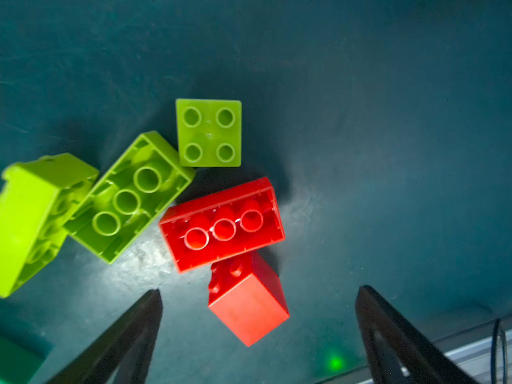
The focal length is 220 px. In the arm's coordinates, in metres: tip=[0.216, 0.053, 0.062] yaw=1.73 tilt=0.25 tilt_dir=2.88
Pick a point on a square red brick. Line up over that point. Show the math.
Square red brick: at (249, 305)
Where the gripper would land: (254, 271)
Error right in the picture ≈ -0.002 m
Error up in the picture ≈ -0.020 m
Picture right, in the arm's axes = (cos(yaw), sin(yaw)) = (cos(1.73), sin(1.73)) = (-0.159, 0.987)
Picture up, in the arm's axes = (-sin(yaw), cos(yaw)) = (-0.987, -0.159)
Move = error right × picture right + error up × picture up = -0.002 × (-0.159, 0.987) + (-0.020) × (-0.987, -0.159) = (0.020, 0.001) m
Target = tip + move = (0.216, 0.053) + (0.020, 0.001) = (0.236, 0.054) m
Length of the move = √(0.020² + 0.001²) = 0.02002 m
Already lined up (within 0.02 m)? 0.02002 ≥ 0.02, so no
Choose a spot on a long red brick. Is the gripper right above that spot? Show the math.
Long red brick: at (221, 224)
Where the gripper would land: (254, 271)
Error right in the picture ≈ -0.017 m
Error up in the picture ≈ 0.024 m
Picture right, in the arm's axes = (cos(yaw), sin(yaw)) = (cos(1.73), sin(1.73)) = (-0.159, 0.987)
Picture up, in the arm's axes = (-sin(yaw), cos(yaw)) = (-0.987, -0.159)
Move = error right × picture right + error up × picture up = -0.017 × (-0.159, 0.987) + 0.024 × (-0.987, -0.159) = (-0.021, -0.021) m
Target = tip + move = (0.216, 0.053) + (-0.021, -0.021) = (0.195, 0.032) m
Length of the move = √((-0.021)² + (-0.021)²) = 0.030 m
Lined up (within 0.02 m)? 0.030 ≥ 0.02, so no
